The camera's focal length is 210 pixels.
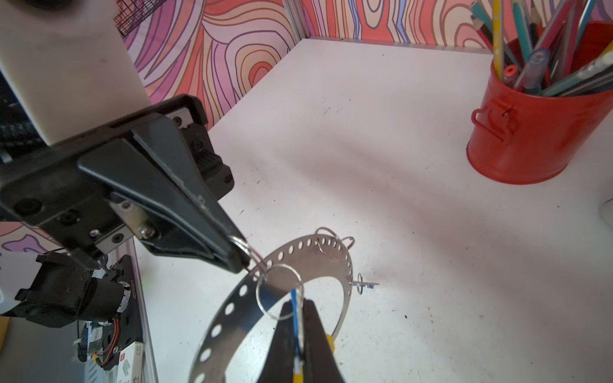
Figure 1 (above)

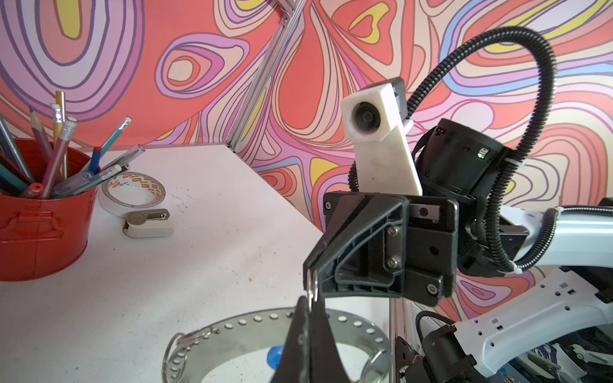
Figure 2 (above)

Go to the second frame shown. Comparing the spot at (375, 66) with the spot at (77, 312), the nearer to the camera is the spot at (77, 312).
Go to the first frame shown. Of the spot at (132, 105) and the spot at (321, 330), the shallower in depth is the spot at (321, 330).
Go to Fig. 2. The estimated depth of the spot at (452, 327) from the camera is 378mm.
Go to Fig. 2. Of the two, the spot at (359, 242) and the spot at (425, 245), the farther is the spot at (425, 245).
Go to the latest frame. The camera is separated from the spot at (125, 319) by 263mm.
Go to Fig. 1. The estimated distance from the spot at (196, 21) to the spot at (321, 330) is 694mm.
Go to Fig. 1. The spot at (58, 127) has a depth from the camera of 99mm.
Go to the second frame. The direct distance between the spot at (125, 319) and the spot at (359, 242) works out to 314mm.
